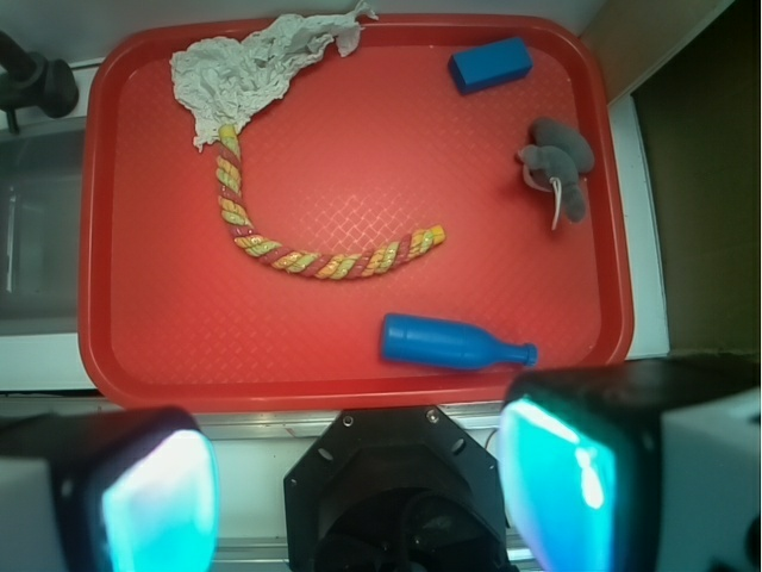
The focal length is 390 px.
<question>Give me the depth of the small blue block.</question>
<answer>Around 31.3 centimetres.</answer>
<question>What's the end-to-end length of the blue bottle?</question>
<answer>Somewhere around 11.3 centimetres.</answer>
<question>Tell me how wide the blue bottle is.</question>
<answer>About 3.2 centimetres across.</answer>
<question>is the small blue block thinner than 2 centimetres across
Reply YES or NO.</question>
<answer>NO</answer>
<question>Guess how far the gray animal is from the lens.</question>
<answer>29.0 centimetres.</answer>
